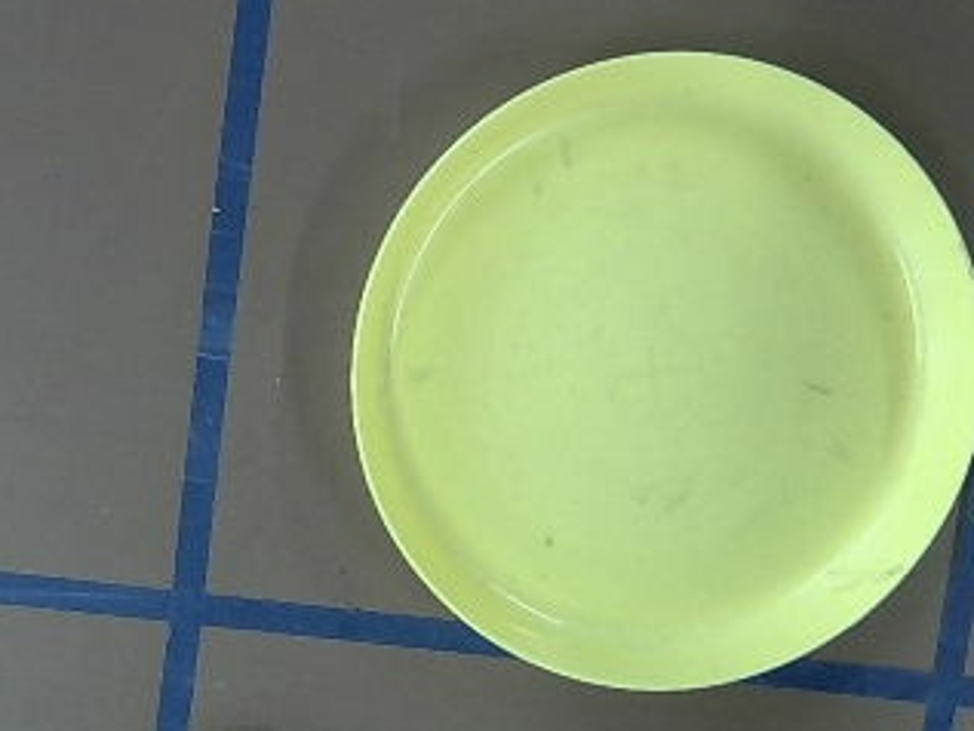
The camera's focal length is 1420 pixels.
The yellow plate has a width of 18.6 centimetres.
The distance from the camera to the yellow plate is 42.4 centimetres.
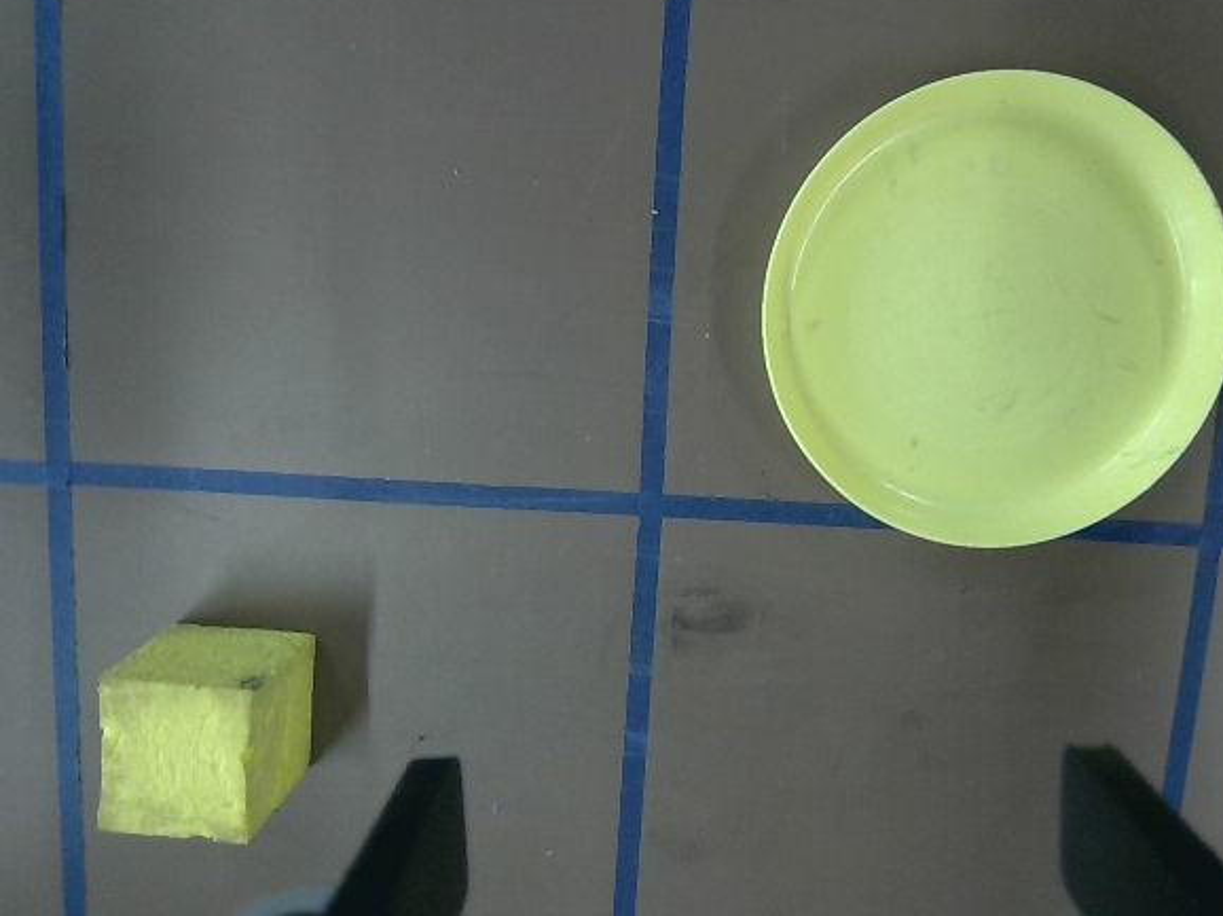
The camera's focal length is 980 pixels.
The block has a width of 8.0 centimetres.
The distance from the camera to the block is 36.0 centimetres.
